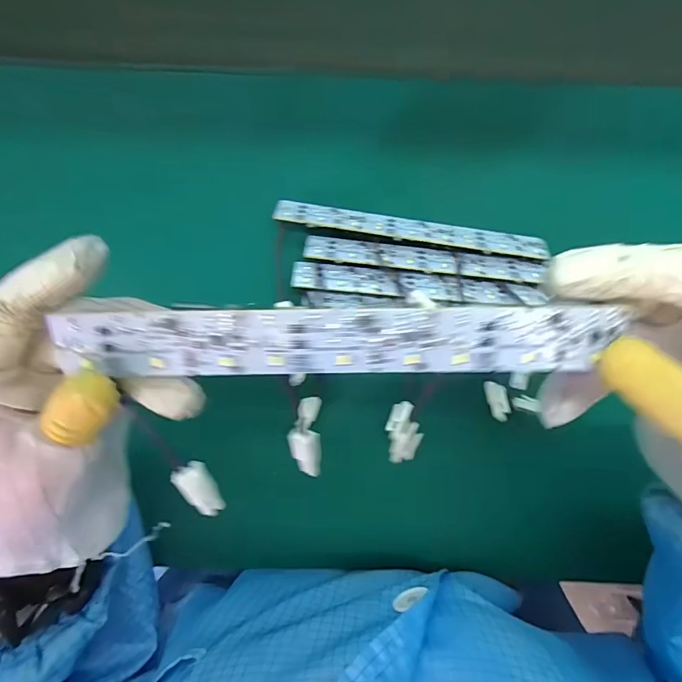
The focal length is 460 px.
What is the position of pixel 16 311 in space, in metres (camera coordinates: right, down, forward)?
(-0.103, -0.009, 0.145)

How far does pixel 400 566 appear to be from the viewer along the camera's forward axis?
1.058ft

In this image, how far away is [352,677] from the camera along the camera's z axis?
175 millimetres

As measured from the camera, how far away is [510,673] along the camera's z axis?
0.192 meters

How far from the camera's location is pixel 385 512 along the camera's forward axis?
0.328 meters

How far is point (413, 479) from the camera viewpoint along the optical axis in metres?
0.337

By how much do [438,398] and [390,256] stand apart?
111 millimetres

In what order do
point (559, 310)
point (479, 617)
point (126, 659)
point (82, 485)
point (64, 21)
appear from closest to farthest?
point (559, 310), point (82, 485), point (479, 617), point (126, 659), point (64, 21)

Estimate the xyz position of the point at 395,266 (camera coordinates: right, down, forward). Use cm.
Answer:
(3.8, -5.2, 32.1)

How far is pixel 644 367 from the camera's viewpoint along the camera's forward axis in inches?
5.95

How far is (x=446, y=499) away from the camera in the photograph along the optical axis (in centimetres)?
33.5

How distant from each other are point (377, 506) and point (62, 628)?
19.4 cm

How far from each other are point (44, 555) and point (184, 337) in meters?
0.122

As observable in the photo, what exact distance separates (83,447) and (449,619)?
0.594ft

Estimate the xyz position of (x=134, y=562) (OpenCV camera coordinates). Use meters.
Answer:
(-0.129, 0.139, 0.288)

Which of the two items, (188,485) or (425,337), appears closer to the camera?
(425,337)

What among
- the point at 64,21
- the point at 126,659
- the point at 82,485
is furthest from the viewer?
the point at 64,21

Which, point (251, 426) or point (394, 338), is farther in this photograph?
point (251, 426)

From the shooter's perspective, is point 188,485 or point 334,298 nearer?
point 188,485

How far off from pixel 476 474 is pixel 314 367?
0.225 metres

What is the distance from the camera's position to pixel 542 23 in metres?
0.477

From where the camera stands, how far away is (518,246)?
327 mm

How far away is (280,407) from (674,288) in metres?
0.232
